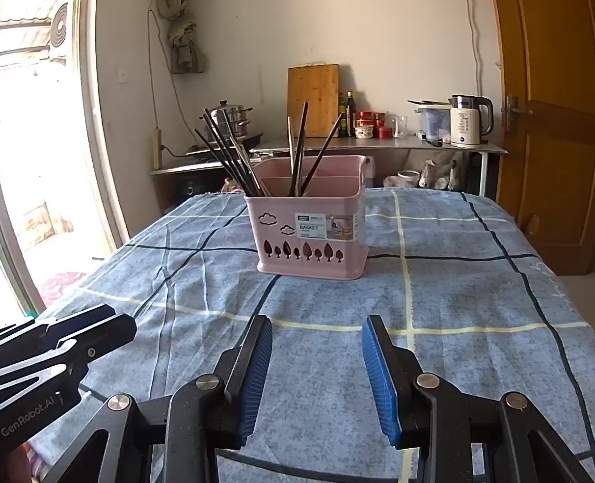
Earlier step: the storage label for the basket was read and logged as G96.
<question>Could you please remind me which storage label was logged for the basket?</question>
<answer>The storage label logged for the basket was G96.</answer>
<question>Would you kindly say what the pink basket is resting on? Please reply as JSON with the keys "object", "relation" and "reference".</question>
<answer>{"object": "pink basket", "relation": "on", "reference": "table covered with a blue cloth"}</answer>
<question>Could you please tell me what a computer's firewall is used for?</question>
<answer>Blocking unwanted network traffic</answer>
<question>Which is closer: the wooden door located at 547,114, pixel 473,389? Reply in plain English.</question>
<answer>In the depth comparison of the wooden door located at 547,114 and pixel 473,389, the closer one is pixel 473,389.</answer>
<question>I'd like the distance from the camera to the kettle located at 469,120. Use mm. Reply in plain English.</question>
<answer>From the lens, the kettle located at 469,120 is about 1083 mm away.</answer>
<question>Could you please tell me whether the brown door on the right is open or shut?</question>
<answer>It looks shut</answer>
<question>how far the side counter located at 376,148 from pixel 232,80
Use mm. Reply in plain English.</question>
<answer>As the crow flies, the side counter located at 376,148 to pixel 232,80 is 1100 mm.</answer>
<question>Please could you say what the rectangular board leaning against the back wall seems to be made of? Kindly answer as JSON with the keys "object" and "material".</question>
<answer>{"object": "rectangular board", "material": "wood"}</answer>
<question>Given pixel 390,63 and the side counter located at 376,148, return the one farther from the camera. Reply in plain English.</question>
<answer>Seen from the camera, of pixel 390,63 and the side counter located at 376,148 the further one is pixel 390,63.</answer>
